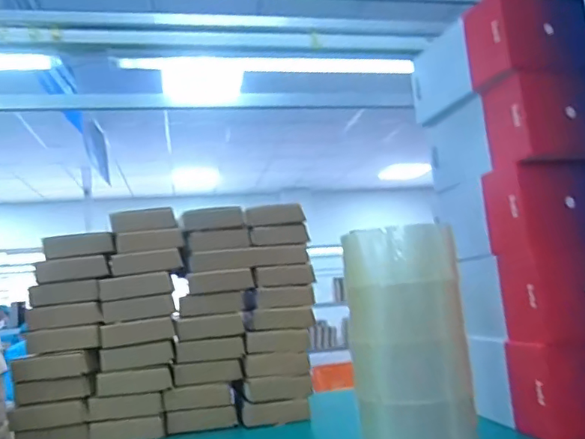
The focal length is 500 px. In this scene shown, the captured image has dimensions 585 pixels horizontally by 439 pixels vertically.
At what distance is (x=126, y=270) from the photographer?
58.3 cm

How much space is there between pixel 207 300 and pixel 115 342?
11.4 cm

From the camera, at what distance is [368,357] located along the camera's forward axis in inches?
17.81

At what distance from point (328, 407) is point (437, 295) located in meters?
0.232

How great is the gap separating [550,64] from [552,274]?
0.737 ft

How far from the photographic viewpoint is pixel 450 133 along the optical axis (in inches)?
24.29

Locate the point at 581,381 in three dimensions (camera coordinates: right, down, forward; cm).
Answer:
(26.4, 14.8, 46.5)

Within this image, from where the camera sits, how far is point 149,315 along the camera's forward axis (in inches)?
22.66

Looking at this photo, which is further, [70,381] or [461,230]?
[461,230]

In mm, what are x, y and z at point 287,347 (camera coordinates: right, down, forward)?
(-7, 156, 608)

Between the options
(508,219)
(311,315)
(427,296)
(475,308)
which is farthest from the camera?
(311,315)

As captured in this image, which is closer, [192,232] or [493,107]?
[493,107]

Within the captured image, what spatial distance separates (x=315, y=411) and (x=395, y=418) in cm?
17.3

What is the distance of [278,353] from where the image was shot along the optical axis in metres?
0.605

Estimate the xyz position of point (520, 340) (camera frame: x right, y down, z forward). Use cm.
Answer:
(22.0, 11.7, 49.1)

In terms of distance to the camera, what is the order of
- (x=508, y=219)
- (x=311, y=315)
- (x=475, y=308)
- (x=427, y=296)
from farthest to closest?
(x=311, y=315), (x=475, y=308), (x=508, y=219), (x=427, y=296)

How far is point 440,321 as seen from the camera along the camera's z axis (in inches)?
17.74

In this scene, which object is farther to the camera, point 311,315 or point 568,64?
point 311,315

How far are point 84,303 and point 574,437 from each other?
510 millimetres

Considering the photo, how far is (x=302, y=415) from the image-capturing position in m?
0.596

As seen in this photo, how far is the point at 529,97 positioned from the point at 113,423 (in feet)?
1.833

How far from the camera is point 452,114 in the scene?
0.615 m

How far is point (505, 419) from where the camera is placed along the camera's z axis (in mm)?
526
